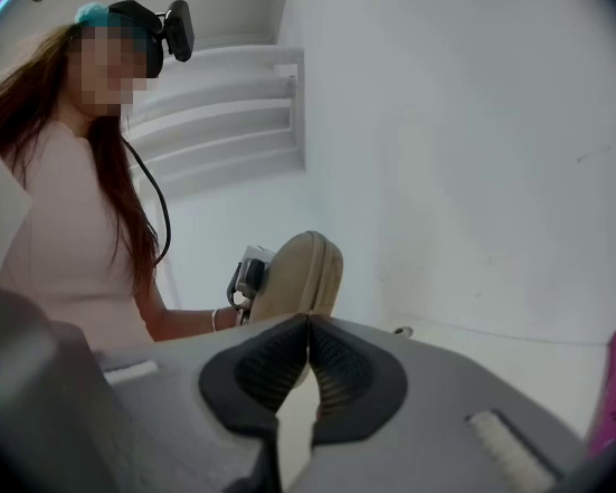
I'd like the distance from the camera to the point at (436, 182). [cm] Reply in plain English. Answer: Depth: 32.6 cm.
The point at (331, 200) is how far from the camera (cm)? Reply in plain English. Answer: It's roughly 83.1 cm from the lens.
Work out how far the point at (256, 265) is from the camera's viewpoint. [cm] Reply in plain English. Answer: The point at (256, 265) sits about 14.7 cm away.
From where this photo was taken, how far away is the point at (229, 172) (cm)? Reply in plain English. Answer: About 97.0 cm.
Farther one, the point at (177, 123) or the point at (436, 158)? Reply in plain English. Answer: I think the point at (177, 123).
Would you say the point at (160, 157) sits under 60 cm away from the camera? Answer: no
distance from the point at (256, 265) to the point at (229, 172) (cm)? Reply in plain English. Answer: I get 106.2 cm.
